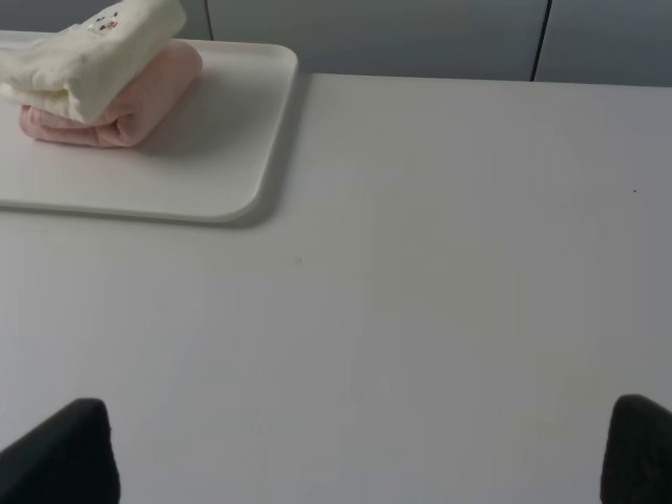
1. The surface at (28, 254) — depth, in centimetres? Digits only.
47.3
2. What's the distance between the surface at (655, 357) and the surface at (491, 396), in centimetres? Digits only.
11.6
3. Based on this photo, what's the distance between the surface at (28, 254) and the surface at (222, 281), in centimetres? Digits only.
14.5
